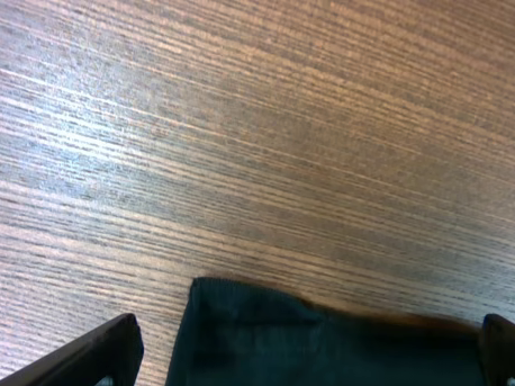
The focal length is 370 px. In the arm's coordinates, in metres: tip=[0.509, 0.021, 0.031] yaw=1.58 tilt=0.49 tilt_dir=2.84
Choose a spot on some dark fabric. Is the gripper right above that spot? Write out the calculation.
Dark fabric: pixel (269, 350)
Spot straight below the gripper: (292, 294)
Gap right in the image ≈ -0.008 m
Gap up in the image ≈ -0.022 m
Image right, in the arm's axes = (cos(yaw), sin(yaw)) = (cos(1.58), sin(1.58)) = (-0.009, 1.000)
Image up, in the arm's axes = (-sin(yaw), cos(yaw)) = (-1.000, -0.009)
Move = gap right × image right + gap up × image up = -0.008 × (-0.009, 1.000) + (-0.022) × (-1.000, -0.009) = (0.022, -0.008) m
Target = tip + move = (0.509, 0.021) + (0.022, -0.008) = (0.531, 0.013) m
Length of the move = √(0.022² + (-0.008)²) = 0.023 m
Lined up (within 0.02 m)? 0.023 ≥ 0.02, so no
